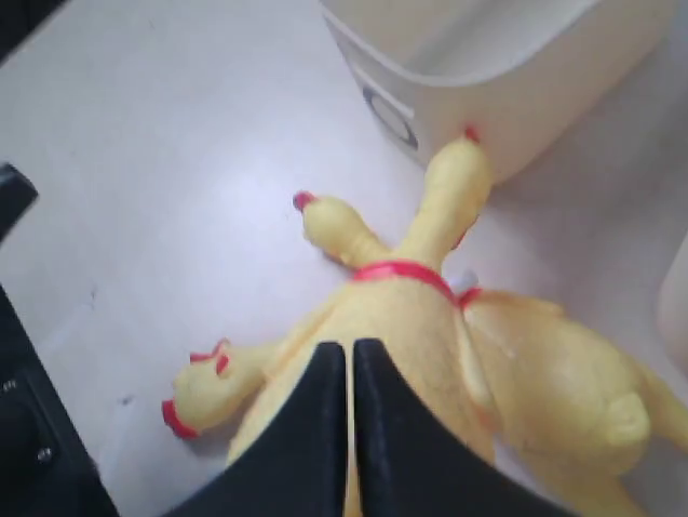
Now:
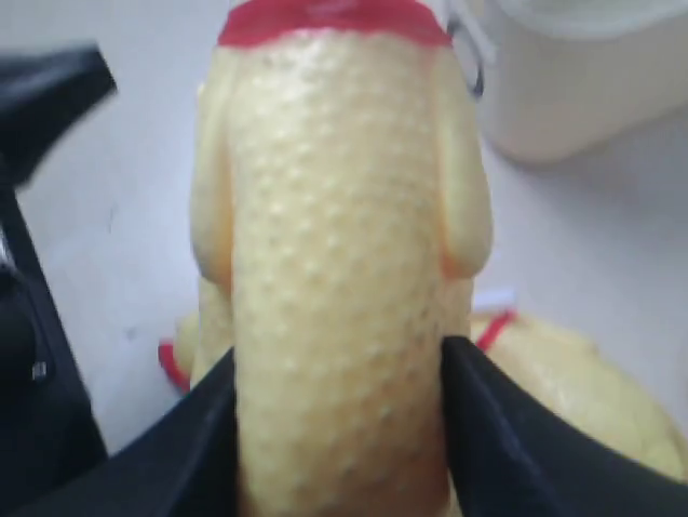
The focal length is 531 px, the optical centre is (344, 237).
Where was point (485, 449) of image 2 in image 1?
on the gripper
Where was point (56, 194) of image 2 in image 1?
[38, 281]
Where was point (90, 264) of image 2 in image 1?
[77, 340]
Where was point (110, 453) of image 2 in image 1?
out of view
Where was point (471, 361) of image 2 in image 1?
on the gripper
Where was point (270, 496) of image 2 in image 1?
out of view
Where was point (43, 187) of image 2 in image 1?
[25, 277]
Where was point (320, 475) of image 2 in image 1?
out of view
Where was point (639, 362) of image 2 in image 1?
[612, 316]
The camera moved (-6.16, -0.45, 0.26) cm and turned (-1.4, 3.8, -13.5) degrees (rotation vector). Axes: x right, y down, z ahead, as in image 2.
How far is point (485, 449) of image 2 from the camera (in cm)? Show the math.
Match in image 1: it moves with the camera, so can't triangulate
Depth: about 8.9 cm
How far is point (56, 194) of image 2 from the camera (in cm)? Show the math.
Match in image 1: (38, 281)
Lens distortion: small
Without the rotation = (38, 281) rotated by (1.4, -3.8, 13.5) degrees = (-11, 190)
Disparity in x = -11 - 56 = -67 px
Pixels from centre = -11 - 344 = -355 px
Depth = (focal length * move right - pixels from centre * move ahead) / disparity = (531 * (-6.16) - (-355) * 0.26) / (-67) = (-3270.96 - (-92.3)) / (-67) = -3178.66 / (-67) = 47.4 cm
